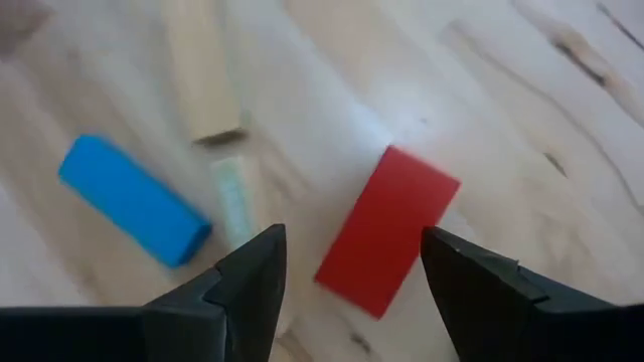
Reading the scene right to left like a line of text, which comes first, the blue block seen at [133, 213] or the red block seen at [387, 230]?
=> the red block
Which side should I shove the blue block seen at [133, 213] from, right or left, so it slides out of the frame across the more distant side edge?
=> left
